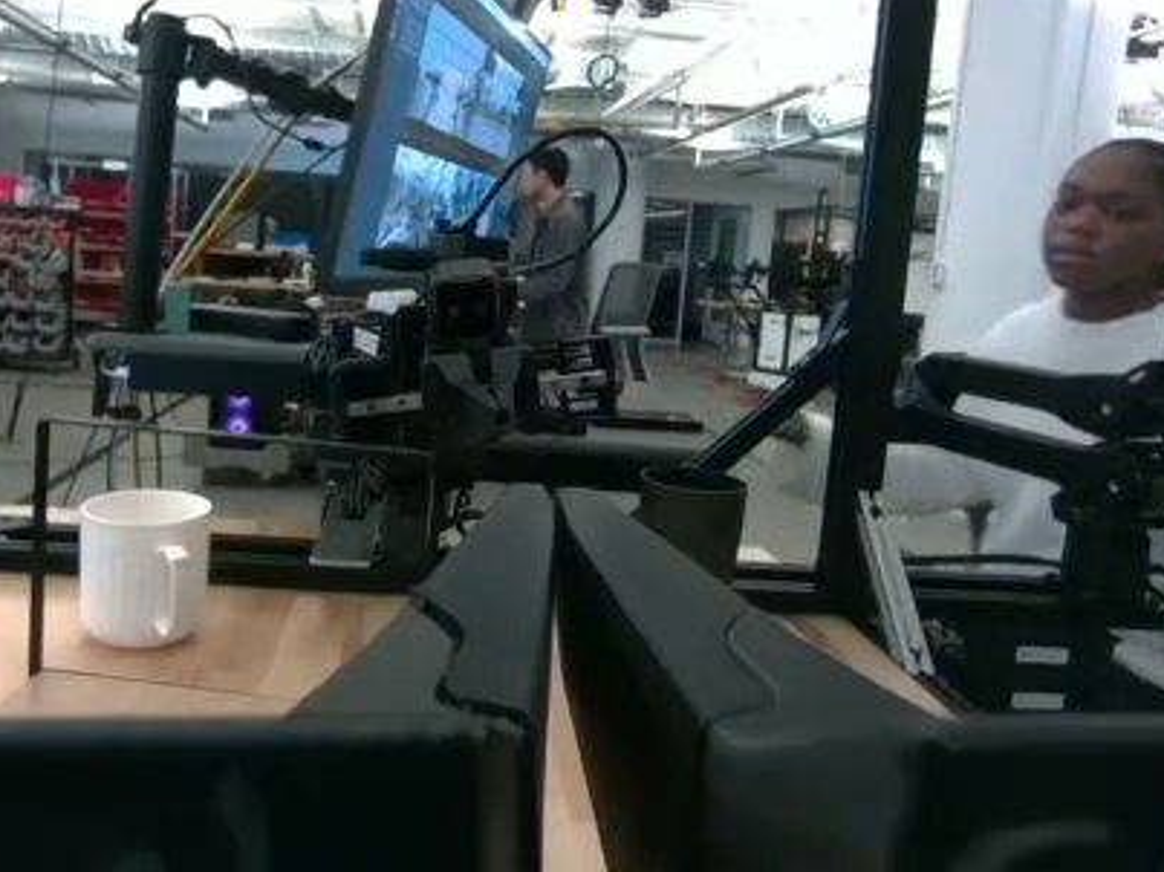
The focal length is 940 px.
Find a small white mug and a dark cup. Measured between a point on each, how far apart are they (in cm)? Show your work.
Small white mug: at (142, 524), depth ≈ 60.7 cm
Dark cup: at (694, 498), depth ≈ 66.4 cm
Difference across the image ≈ 37.2 cm
Depth difference = 66.4 − 60.7 = 5.7 cm
Straight-line distance = √(difference across the image² + depth difference²) = √(37.2² + 5.7²) = 37.6 cm
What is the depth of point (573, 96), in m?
5.303
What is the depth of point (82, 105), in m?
5.530
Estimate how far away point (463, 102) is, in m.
1.266
